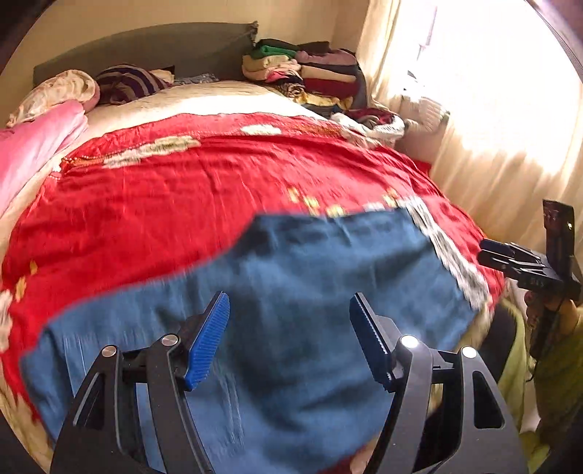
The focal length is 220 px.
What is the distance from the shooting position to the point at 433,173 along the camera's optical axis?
4.307 feet

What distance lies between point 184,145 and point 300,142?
0.798 feet

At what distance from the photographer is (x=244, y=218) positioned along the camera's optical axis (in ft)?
0.848

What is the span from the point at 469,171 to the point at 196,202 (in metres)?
1.583

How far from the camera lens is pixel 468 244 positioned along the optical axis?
32.7 cm

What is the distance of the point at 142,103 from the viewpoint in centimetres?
79.8

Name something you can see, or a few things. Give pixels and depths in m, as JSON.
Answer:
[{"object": "red blanket", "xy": [182, 204], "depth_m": 0.255}, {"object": "blue pants", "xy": [291, 291], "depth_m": 0.188}]

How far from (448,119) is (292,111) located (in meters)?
1.251

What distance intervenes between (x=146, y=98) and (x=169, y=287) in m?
1.338

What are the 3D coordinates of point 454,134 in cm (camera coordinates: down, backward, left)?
(-70.4, -106.7, -110.1)

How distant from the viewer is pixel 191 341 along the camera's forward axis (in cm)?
7.2

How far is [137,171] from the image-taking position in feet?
0.927

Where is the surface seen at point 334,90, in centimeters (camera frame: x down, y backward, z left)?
(-122.8, -150.9, -36.7)

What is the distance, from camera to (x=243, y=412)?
117 mm

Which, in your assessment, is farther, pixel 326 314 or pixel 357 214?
pixel 357 214

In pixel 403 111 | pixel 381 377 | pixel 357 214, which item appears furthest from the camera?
pixel 403 111

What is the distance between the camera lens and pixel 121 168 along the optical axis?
0.285m

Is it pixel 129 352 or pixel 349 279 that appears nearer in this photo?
pixel 129 352
